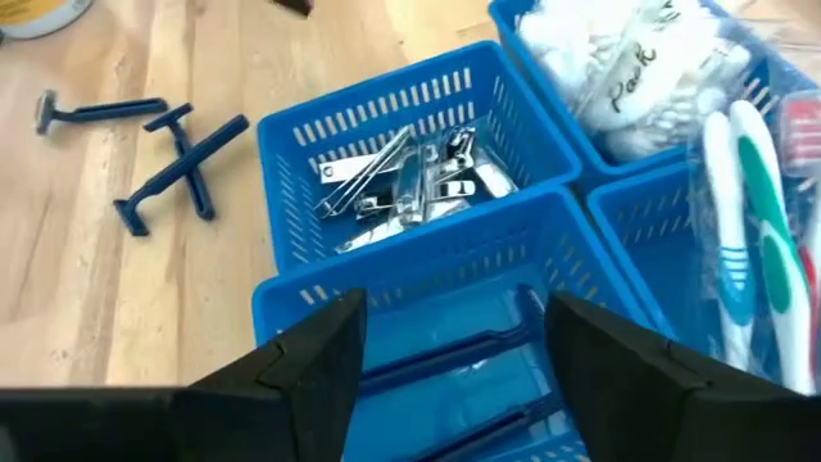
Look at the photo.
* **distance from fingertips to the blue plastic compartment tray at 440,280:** 11 centimetres
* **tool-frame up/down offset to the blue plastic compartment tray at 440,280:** down: 4 centimetres
